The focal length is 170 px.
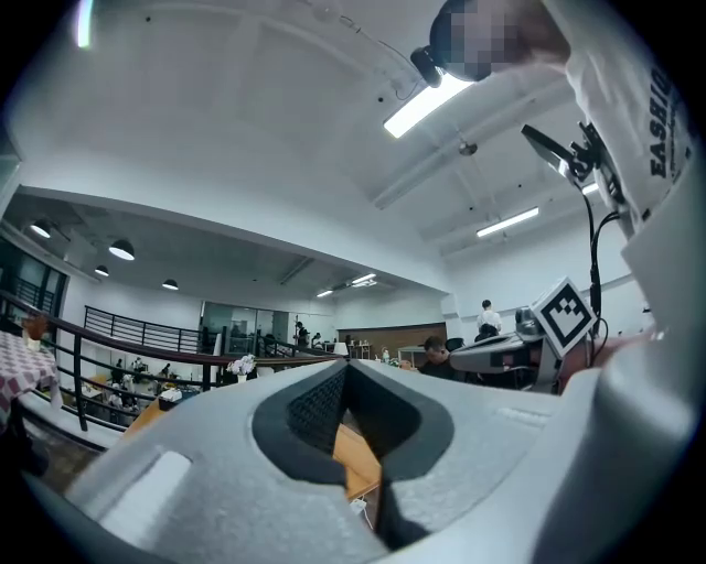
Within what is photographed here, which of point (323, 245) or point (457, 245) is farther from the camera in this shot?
point (457, 245)

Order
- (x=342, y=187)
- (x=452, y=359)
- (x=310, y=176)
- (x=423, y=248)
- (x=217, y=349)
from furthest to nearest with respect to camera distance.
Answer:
(x=217, y=349), (x=423, y=248), (x=342, y=187), (x=310, y=176), (x=452, y=359)

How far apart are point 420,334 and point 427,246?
273.8 cm

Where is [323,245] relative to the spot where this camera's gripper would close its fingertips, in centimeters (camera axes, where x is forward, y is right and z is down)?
(188.0, -33.4, -48.1)

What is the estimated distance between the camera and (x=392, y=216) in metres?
3.204

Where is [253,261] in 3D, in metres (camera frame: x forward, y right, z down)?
(5.128, -3.263, -0.623)

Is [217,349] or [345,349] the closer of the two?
[345,349]

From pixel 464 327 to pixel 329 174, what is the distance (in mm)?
4796

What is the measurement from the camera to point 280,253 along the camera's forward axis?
4.817 m

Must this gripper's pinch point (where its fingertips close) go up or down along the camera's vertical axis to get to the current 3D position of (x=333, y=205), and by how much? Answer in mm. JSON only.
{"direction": "up", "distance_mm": 1140}

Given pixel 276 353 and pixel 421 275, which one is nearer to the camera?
pixel 421 275

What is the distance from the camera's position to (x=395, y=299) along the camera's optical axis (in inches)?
226.44

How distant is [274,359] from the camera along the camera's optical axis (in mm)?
1365

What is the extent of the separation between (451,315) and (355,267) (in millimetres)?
3392

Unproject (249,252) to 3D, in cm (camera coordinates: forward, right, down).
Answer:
(460.5, -306.0, -83.4)

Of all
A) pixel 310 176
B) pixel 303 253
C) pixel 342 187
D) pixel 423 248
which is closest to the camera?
pixel 303 253

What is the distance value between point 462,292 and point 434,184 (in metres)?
2.960

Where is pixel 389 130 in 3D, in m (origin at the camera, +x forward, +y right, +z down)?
(1.166, 0.348, -1.330)

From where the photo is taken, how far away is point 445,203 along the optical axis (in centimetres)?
293.3

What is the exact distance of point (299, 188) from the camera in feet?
6.568

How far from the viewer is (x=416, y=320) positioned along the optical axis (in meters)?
5.065

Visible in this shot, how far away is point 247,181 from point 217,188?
1.186ft

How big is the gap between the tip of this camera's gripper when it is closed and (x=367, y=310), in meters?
6.601

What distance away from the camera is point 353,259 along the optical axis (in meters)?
2.229

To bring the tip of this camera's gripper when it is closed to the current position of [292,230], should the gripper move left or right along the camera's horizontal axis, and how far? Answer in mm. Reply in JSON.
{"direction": "left", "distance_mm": 656}

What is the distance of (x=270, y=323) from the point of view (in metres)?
6.120

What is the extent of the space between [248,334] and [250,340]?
279 mm
